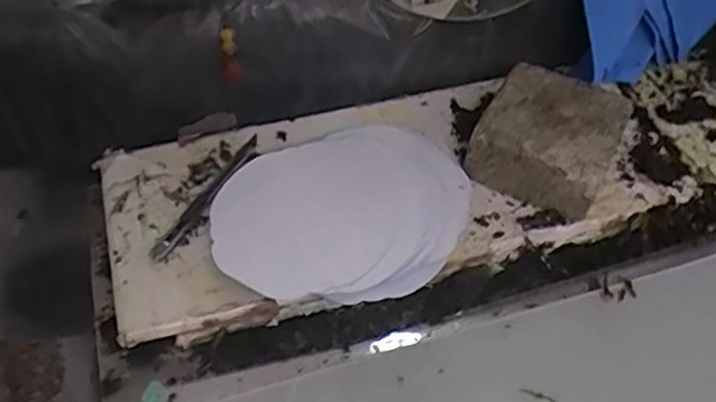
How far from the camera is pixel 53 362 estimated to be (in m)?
1.265

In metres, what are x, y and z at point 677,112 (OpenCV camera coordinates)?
(0.274, -0.076, 0.596)

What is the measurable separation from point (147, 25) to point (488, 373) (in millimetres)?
387

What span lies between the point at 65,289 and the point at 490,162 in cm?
44.9

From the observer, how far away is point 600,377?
45.7 cm

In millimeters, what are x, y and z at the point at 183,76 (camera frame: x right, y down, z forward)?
(-143, -102, 570)

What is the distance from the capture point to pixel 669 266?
516 millimetres

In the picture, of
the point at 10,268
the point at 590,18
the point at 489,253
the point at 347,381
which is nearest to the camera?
the point at 347,381

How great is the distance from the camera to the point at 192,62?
566 mm

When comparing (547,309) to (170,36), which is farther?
(170,36)

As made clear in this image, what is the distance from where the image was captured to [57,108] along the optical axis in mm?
685

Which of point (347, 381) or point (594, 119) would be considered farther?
point (594, 119)

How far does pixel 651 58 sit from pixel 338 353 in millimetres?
391

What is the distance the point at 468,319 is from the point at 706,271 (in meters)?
0.183

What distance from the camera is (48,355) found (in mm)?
1262

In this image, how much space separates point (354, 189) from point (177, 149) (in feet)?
0.526

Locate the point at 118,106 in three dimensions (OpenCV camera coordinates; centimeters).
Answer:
(-24.8, -9.8, 72.0)

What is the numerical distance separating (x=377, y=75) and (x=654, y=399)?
0.326 meters

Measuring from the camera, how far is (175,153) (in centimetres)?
57.5

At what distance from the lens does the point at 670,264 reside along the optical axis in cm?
51.8

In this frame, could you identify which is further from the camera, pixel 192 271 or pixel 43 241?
pixel 43 241

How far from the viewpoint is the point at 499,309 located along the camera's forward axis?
49.3 cm

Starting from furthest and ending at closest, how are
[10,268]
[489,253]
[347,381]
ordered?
[10,268] → [489,253] → [347,381]
